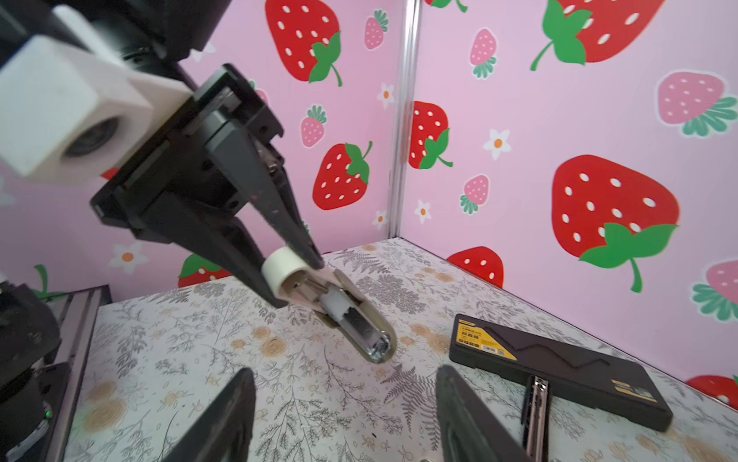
<question>Taking the small cream stapler near (353,320) as the closer one, how much farther is the spot at pixel (104,305)? I need it in millimetres.</question>
<answer>310 mm.</answer>
<question>Taking the spot at pixel (20,445) as the closer one, how much farther is the spot at pixel (175,349)? I need it in millimetres.</question>
<answer>155 mm.</answer>
<question>Taking the spot at pixel (173,428) as the closer one, how much farther is the spot at pixel (585,304)? I need it in millimetres.</question>
<answer>260 mm.</answer>
